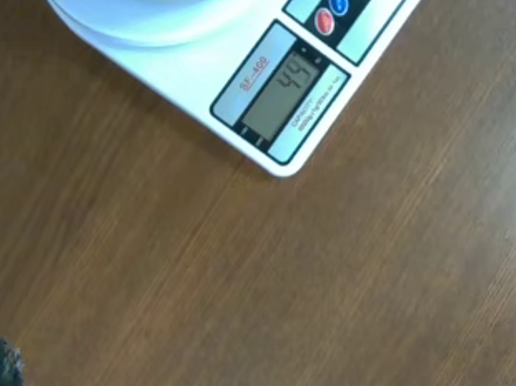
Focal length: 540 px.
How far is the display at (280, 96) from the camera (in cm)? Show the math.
True size ≈ 5.2 cm
Edges: (255, 132), (307, 60)
Size in pixels = sqrt((307 - 255)^2 + (132 - 60)^2) = 89 px
Distance from the camera = focal length * true size / size in pixels = 540 * 5.2 / 89 = 31.6 cm
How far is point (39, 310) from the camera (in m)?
0.322
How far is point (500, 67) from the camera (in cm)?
33.6
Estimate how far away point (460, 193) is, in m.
0.330
